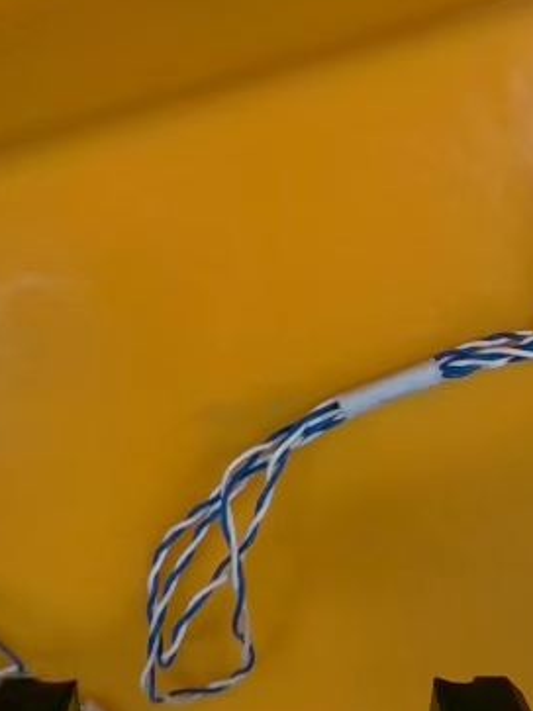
**Need depth of the point at (149,486) from the camera. Give it in mm.**
157 mm.

**Need depth of the point at (14,75) from the camera. Give it in mm.**
111 mm.

**If you measured from the camera, would the point at (179,140) or the point at (277,12) be closer?**
The point at (277,12).

**For this image, determine the depth of the point at (267,700). Give it in mm.**
165 mm.

